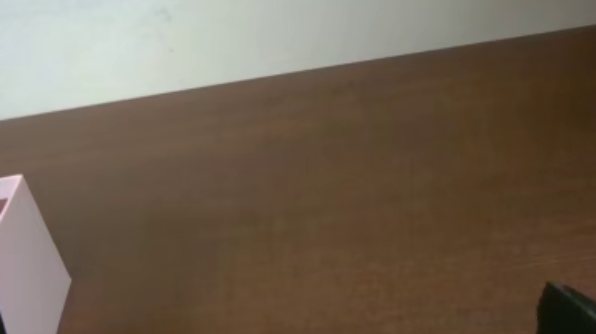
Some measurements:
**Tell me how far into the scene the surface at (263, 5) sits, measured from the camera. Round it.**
57 centimetres

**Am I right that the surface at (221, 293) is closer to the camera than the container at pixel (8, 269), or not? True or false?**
false

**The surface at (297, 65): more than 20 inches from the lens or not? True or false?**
true

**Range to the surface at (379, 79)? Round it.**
57 centimetres

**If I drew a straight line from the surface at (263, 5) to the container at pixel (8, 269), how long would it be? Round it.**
41 centimetres

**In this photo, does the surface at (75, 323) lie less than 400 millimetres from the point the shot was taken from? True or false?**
true

